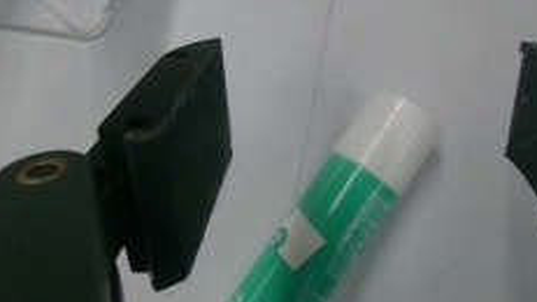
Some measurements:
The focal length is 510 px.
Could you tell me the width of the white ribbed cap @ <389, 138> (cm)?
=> roughly 2.3 cm
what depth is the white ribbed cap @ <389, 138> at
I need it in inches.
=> The white ribbed cap @ <389, 138> sits about 6.0 in away.
